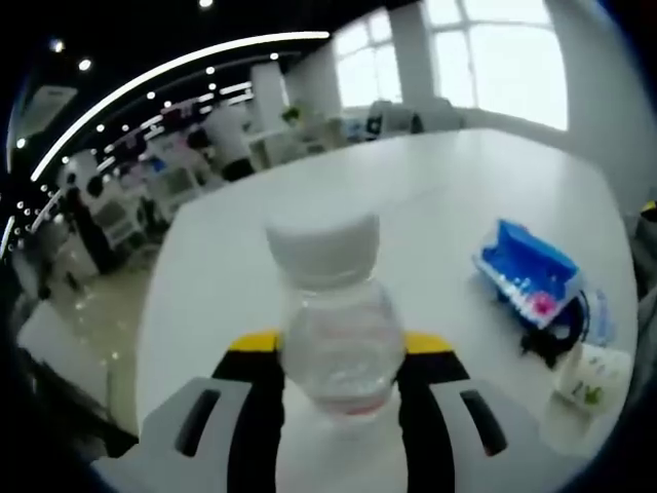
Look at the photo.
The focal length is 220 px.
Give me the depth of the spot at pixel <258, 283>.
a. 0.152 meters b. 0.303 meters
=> b. 0.303 meters
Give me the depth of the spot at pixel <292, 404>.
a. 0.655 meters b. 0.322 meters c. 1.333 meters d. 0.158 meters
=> d. 0.158 meters
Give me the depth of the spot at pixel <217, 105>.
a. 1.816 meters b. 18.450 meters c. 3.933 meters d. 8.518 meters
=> a. 1.816 meters
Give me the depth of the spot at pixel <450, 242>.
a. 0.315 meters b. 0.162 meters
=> a. 0.315 meters
